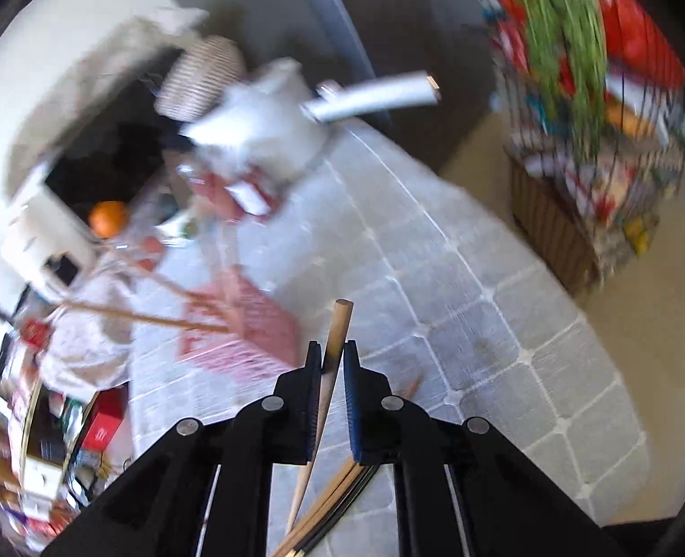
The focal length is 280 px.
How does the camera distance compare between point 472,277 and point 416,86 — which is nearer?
point 472,277

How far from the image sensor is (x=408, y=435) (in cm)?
6.3

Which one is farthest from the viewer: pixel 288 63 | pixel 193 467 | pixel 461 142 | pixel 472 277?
pixel 461 142

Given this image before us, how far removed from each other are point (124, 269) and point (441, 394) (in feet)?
2.379

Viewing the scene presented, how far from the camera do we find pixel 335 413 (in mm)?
231

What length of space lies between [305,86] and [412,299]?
0.388 m

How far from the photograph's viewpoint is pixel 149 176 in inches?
19.61

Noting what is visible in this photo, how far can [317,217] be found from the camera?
0.385 meters

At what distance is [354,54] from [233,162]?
33.7 cm

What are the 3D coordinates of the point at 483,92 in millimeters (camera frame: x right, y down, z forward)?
(549, -714, 780)

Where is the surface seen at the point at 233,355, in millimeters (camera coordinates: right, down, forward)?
(-92, 66, 215)

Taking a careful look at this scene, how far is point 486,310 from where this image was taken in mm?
227

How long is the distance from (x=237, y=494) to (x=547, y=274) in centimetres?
28.7

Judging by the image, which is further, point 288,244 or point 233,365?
point 288,244

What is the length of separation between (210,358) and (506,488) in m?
0.231

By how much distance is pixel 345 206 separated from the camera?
0.374 metres

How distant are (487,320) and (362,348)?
120 mm

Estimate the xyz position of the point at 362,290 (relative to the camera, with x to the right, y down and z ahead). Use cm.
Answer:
(2.2, 1.3, 29.4)

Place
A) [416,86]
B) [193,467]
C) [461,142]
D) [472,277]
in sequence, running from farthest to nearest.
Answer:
[461,142], [416,86], [472,277], [193,467]

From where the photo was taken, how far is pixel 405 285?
0.276 m

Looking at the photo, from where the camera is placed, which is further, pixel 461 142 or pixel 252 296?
pixel 461 142

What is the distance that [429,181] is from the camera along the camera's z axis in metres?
0.339

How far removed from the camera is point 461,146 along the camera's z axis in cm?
81.2
